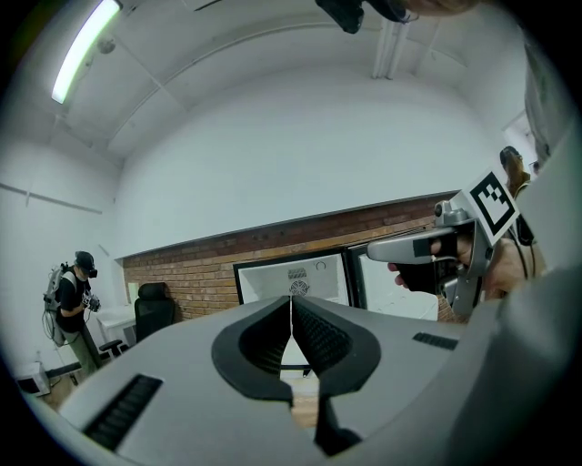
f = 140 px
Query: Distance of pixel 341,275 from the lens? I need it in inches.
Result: 16.7 inches
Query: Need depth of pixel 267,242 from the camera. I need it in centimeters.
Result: 91.6 centimeters
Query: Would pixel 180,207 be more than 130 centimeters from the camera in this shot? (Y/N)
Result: N
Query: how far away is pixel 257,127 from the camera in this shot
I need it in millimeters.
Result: 878 millimeters
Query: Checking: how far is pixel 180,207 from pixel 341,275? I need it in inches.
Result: 47.0 inches
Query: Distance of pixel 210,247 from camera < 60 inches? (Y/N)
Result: Y
